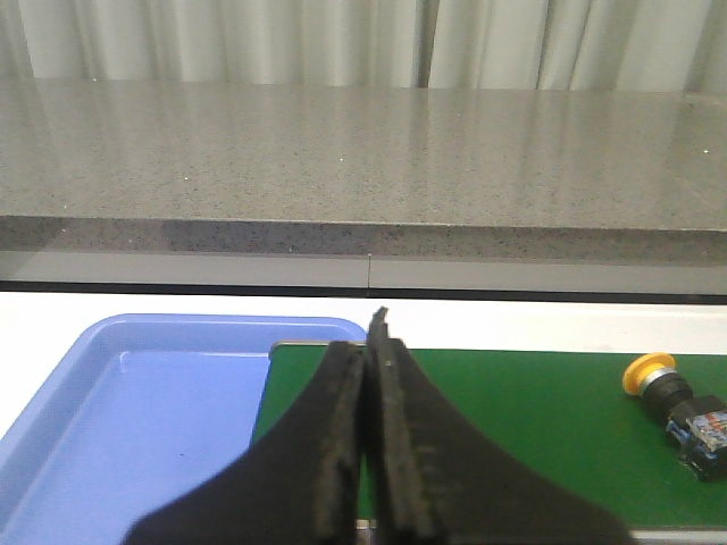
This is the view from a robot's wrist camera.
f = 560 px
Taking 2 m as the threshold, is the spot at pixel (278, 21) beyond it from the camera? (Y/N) N
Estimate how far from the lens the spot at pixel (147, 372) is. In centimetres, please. 50.8 cm
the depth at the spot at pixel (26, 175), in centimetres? 67.7 cm
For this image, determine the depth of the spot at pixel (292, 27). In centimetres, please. 111.5 cm
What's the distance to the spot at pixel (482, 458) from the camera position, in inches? 2.8 in
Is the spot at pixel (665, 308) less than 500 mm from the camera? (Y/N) N
